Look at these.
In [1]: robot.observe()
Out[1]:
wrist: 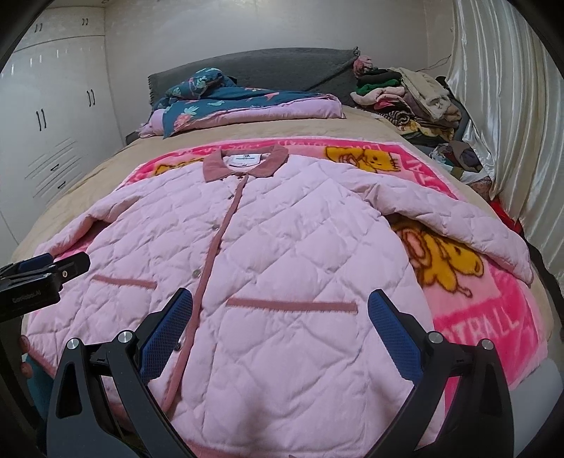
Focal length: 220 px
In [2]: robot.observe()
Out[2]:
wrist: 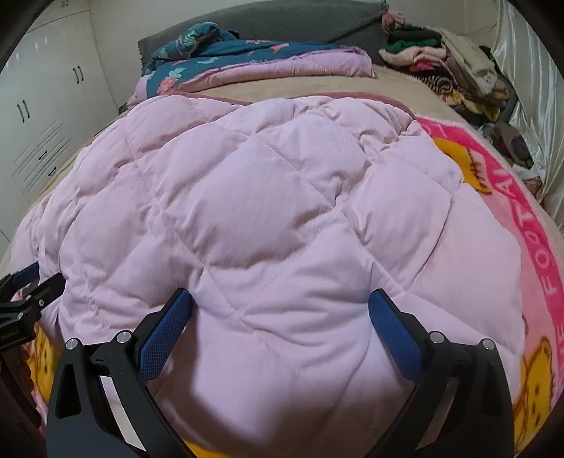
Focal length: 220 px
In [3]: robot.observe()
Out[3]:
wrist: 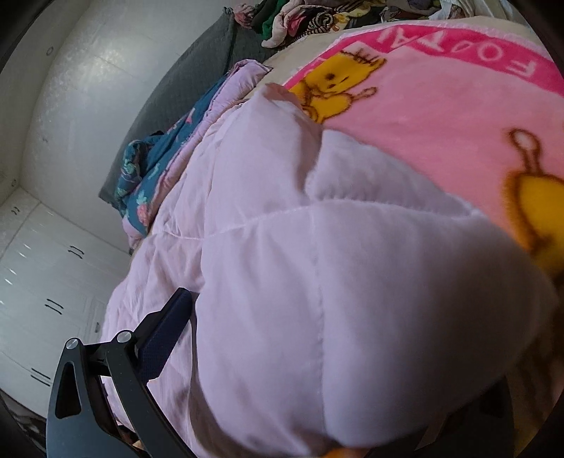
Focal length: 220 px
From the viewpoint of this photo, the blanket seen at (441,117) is 10.6 cm away.
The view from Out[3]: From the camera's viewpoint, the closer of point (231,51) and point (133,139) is point (231,51).
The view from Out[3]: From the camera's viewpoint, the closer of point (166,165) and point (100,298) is point (166,165).
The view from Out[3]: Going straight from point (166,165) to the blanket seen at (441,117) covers 121.9 cm.
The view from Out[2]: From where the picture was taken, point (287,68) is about 78.5 cm away.
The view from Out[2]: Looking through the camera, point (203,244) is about 10.8 cm away.
